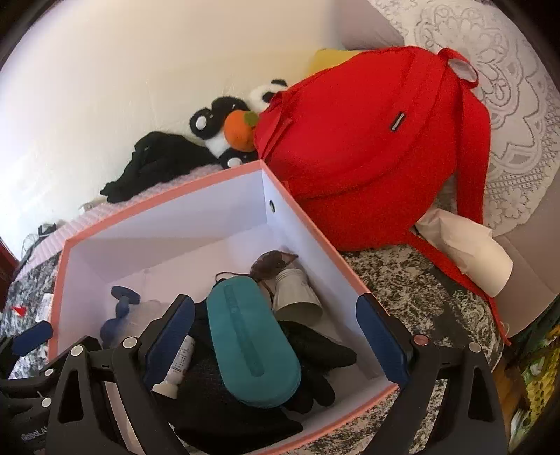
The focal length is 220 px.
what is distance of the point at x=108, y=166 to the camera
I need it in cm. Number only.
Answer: 52.8
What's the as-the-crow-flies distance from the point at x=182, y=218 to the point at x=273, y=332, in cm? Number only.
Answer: 22.4
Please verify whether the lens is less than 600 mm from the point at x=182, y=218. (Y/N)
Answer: Y.
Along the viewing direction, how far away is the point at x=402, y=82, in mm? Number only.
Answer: 228
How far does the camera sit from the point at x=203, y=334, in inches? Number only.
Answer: 8.5
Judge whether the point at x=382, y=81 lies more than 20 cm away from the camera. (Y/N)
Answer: Y.
